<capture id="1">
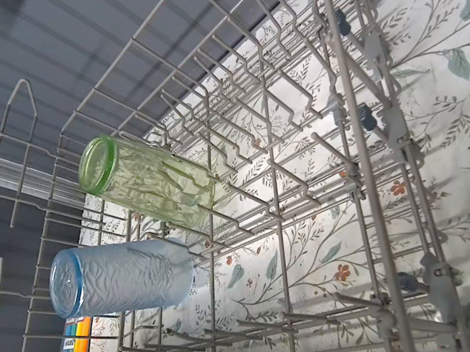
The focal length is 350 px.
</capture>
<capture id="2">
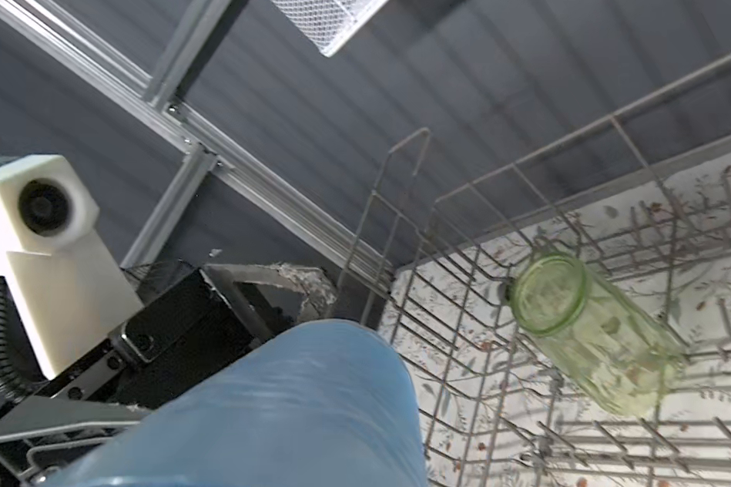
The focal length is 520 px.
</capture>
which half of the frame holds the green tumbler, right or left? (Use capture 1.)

Left

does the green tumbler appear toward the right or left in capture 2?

Right

